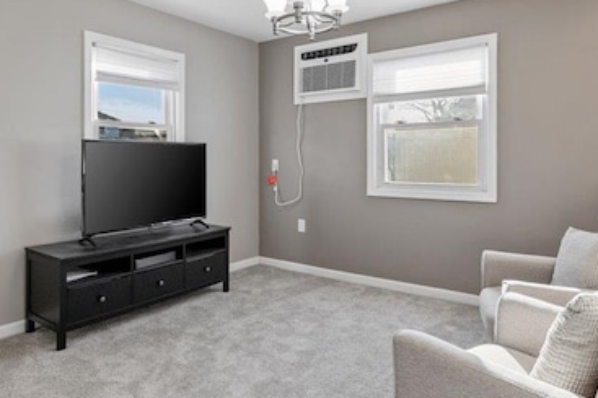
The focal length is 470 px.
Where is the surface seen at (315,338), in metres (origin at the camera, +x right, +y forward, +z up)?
(0.10, 3.24, -0.92)

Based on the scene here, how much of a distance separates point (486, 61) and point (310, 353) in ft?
8.78

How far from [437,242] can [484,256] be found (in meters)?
0.96

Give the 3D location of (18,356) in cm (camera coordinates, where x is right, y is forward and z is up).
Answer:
(-171, 284, -95)

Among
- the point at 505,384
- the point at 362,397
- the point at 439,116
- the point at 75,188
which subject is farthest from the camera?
the point at 439,116

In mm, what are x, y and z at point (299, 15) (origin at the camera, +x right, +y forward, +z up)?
(-4, 2449, 985)

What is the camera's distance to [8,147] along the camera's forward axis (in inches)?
120

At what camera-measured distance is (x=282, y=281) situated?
15.2ft

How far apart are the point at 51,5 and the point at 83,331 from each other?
2336mm

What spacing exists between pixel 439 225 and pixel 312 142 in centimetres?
149

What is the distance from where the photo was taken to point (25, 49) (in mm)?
3092

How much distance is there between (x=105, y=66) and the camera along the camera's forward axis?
363cm

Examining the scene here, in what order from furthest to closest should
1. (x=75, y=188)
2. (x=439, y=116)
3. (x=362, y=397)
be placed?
1. (x=439, y=116)
2. (x=75, y=188)
3. (x=362, y=397)

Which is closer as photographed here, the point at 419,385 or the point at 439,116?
the point at 419,385

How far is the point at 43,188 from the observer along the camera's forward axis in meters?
3.28

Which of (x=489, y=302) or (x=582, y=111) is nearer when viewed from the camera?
(x=489, y=302)

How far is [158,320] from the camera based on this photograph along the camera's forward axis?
3473 mm

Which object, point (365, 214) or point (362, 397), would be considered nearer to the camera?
point (362, 397)

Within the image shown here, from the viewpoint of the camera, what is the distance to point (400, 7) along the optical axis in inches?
160

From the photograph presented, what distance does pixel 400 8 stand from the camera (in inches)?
162

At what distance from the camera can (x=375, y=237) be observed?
451 centimetres

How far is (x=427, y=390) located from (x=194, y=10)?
3.65 metres

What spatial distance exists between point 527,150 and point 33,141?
368cm
